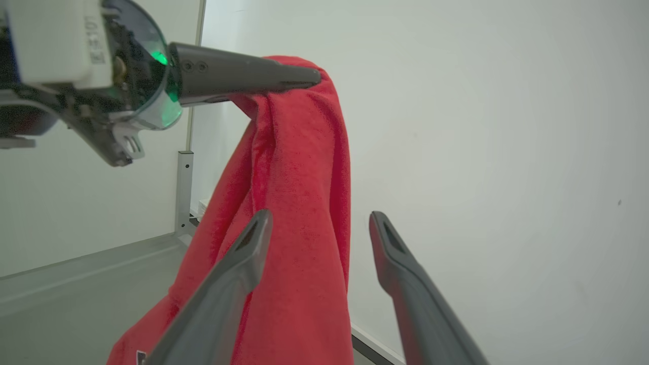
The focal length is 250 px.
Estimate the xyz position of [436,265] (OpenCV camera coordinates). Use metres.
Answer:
(0.258, 0.144, 0.554)

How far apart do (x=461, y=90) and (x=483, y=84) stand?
0.037 meters

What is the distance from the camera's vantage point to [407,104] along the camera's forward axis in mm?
536

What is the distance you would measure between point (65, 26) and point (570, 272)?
65.7cm

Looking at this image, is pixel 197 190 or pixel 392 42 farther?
pixel 197 190

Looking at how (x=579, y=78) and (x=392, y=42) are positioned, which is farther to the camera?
(x=392, y=42)

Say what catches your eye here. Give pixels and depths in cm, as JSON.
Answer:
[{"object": "clothing", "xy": [299, 202], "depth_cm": 12.2}]

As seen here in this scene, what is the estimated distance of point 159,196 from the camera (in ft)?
2.149

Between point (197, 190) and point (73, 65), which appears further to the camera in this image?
point (197, 190)

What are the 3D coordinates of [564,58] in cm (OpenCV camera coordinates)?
(39.5, -23.5, 37.5)

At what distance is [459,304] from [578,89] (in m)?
0.457

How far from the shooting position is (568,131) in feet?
1.280

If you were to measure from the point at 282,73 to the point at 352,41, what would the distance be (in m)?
0.555

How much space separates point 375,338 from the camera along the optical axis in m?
0.681

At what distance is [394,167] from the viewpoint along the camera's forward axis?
57.7 centimetres

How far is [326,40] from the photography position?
0.623 metres

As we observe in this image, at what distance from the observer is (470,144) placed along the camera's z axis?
479 millimetres

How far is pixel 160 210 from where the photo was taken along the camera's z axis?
0.661 m
